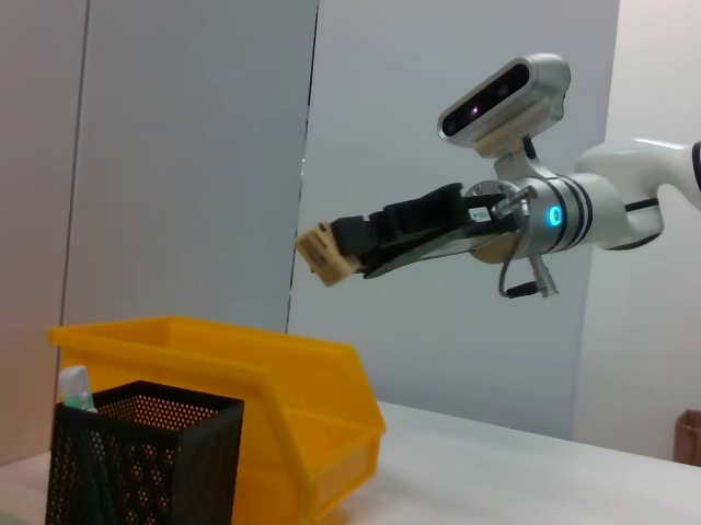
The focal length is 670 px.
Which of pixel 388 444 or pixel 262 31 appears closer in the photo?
pixel 388 444

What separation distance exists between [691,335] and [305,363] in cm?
241.9

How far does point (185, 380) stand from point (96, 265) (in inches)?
8.55

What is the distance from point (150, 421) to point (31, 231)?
0.752 feet

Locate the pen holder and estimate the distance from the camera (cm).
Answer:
[142,464], 32.1 cm

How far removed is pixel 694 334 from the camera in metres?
2.545

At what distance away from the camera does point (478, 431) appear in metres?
0.767

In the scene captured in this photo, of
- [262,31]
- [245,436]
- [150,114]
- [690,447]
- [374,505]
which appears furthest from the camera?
[690,447]

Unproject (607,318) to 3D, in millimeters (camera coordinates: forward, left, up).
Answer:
(2615, -1026, -209)

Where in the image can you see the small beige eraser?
(320, 252)

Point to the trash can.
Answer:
(275,382)

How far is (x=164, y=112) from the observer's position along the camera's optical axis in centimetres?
67.0

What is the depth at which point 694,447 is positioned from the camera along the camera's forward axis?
2.281 metres

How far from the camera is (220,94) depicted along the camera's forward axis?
75.4cm

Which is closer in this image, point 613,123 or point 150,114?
point 150,114

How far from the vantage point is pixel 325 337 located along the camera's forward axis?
938mm

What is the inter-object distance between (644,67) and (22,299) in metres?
2.506

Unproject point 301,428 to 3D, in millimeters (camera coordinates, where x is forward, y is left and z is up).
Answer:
(541, 34, -132)

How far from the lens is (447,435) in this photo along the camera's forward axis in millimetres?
735

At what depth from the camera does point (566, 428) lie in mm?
894
